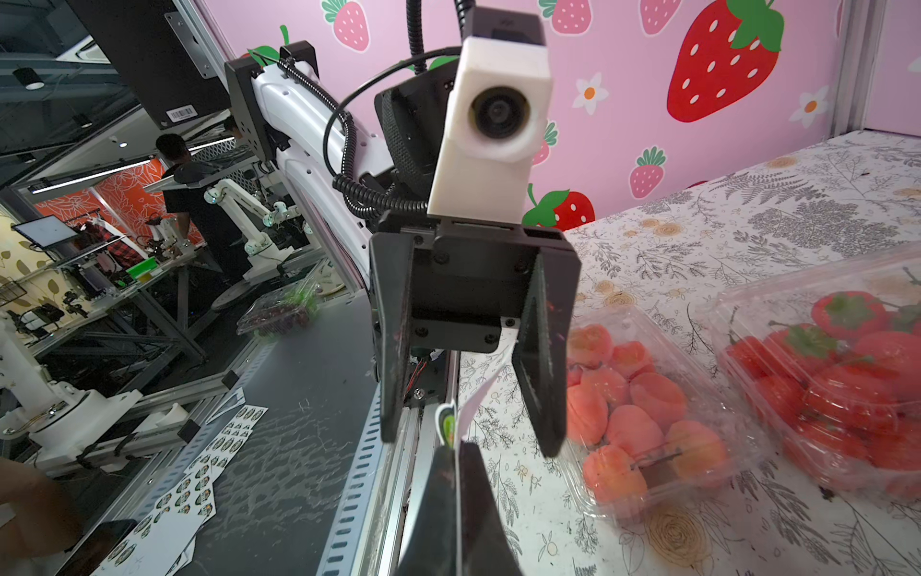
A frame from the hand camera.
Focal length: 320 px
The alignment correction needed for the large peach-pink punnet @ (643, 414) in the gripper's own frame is 15.9cm right and 12.8cm down.
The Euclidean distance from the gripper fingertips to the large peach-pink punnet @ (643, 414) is 24.6cm.
